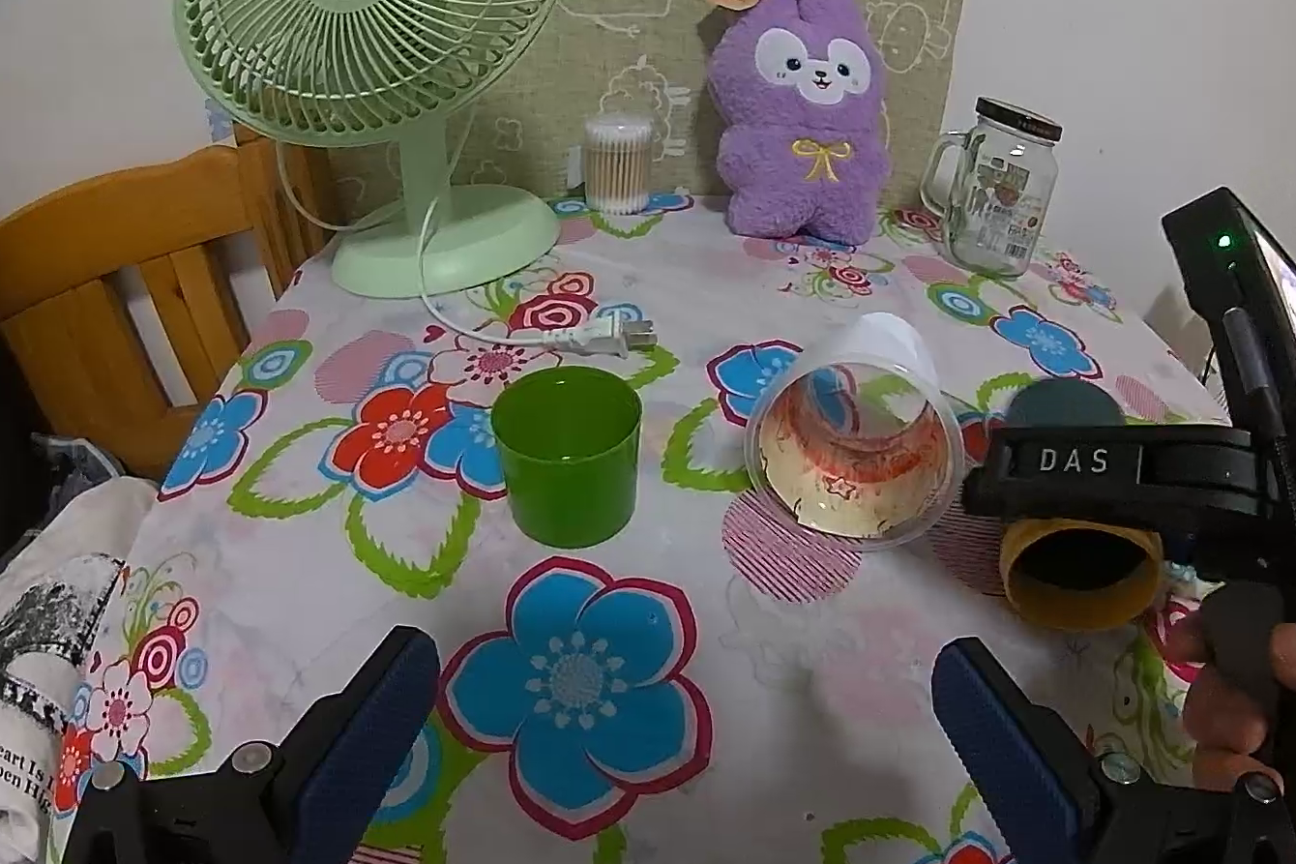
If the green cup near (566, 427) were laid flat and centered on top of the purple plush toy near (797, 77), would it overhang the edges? no
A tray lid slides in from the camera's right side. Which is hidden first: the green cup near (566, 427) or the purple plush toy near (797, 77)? the purple plush toy
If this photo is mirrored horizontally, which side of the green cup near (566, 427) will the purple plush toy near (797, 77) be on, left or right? left
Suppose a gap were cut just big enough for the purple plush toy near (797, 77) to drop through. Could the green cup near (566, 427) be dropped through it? yes
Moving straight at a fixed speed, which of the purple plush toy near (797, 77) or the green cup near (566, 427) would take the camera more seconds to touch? the purple plush toy
